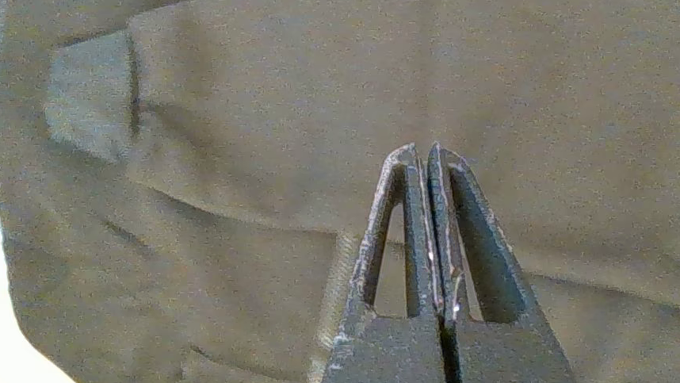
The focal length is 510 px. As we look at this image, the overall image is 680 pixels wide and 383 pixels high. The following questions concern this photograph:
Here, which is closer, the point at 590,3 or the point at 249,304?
the point at 590,3

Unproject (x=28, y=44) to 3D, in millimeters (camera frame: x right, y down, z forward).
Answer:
(-225, -107, 383)

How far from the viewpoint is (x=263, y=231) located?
36.6 centimetres

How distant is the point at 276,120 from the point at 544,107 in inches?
6.91

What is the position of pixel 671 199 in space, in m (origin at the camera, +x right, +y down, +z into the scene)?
(0.211, 0.005, 0.308)

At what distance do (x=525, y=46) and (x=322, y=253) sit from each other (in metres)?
0.194

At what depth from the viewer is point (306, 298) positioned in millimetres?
370

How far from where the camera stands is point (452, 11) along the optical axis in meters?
0.320

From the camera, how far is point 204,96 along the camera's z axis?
1.176ft

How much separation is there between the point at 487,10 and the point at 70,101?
0.296 meters

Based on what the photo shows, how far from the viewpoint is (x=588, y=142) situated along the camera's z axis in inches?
12.09

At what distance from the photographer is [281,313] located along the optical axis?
1.228ft

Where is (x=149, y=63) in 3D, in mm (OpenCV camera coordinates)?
(-132, -89, 364)

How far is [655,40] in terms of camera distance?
0.296 metres

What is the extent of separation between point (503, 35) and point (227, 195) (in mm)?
212

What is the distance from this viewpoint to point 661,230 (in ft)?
1.013

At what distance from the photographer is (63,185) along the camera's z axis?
38.6 centimetres

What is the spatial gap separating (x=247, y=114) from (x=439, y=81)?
0.131m

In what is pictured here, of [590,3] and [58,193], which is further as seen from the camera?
[58,193]

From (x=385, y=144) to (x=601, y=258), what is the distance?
0.512 feet

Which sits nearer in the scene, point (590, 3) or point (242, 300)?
point (590, 3)
